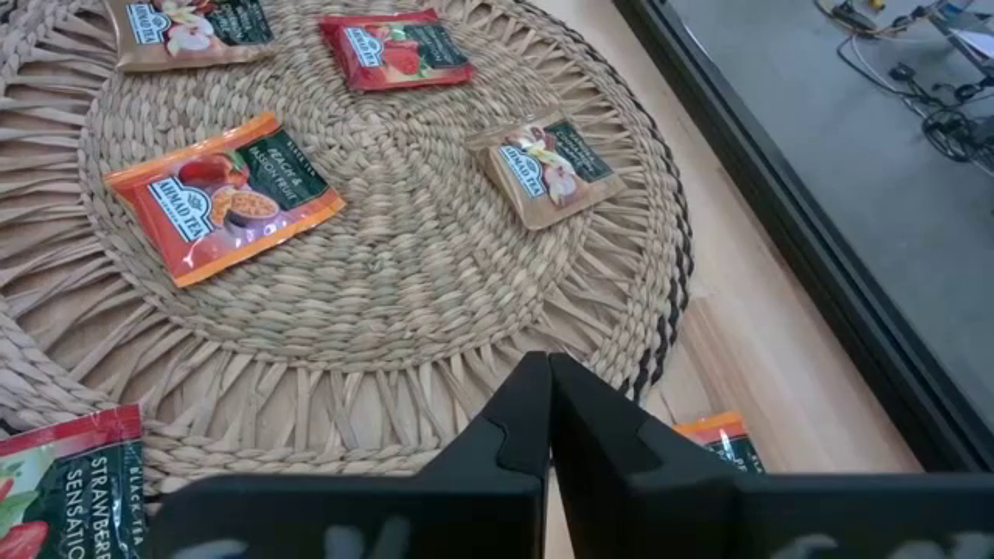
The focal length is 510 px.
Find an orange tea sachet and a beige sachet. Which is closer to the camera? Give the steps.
Orange tea sachet: pixel (229, 194), depth ~ 21.6 cm
Beige sachet: pixel (553, 177), depth ~ 27.6 cm
Comparison: 21.6 < 27.6
Closer: orange tea sachet
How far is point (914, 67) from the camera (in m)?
2.541
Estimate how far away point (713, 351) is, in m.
0.255
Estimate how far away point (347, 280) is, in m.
0.217
